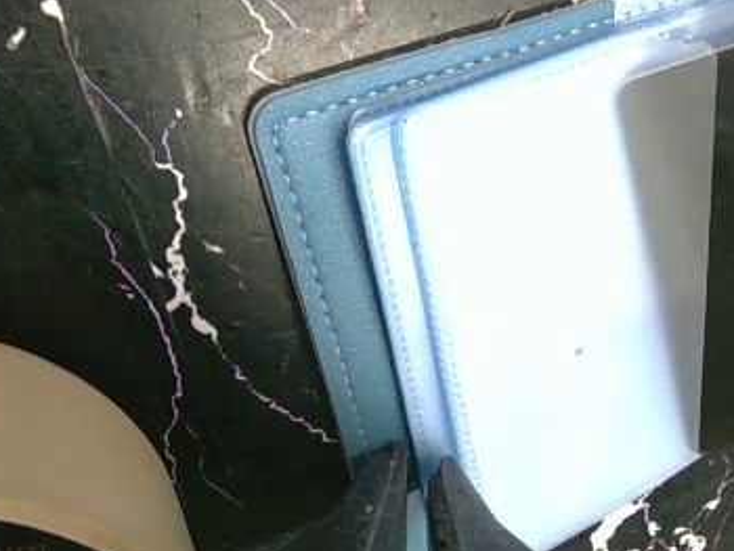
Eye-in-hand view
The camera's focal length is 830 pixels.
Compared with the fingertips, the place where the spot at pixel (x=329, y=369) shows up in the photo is higher.
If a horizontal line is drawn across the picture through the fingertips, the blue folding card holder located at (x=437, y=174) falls above it.
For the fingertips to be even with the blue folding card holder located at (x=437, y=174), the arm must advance 1.6 cm.
